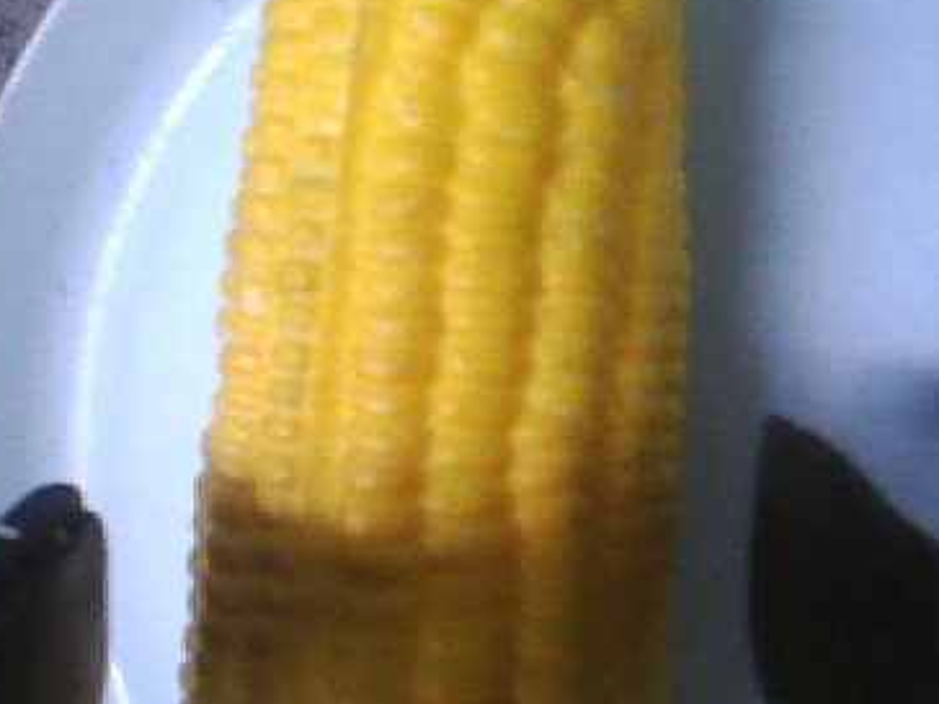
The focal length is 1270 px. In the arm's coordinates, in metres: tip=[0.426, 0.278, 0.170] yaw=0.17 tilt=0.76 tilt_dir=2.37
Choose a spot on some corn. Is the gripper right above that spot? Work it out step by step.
Corn: pixel (437, 522)
Spot straight below the gripper: (442, 568)
Gap right in the image ~ 0.002 m
Gap up in the image ~ 0.004 m
Image right, in the arm's axes = (cos(yaw), sin(yaw)) = (cos(0.17), sin(0.17)) = (0.986, 0.169)
Image up, in the arm's axes = (-sin(yaw), cos(yaw)) = (-0.169, 0.986)
Move = gap right * image right + gap up * image up = 0.002 * (0.986, 0.169) + 0.004 * (-0.169, 0.986) = (0.001, 0.004) m
Goal = tip + move = (0.426, 0.278) + (0.001, 0.004) = (0.427, 0.282) m
Distance to move = sqrt(0.001**2 + 0.004**2) = 0.004 m
Lined up (within 0.02 m)? 0.004 < 0.02, so yes
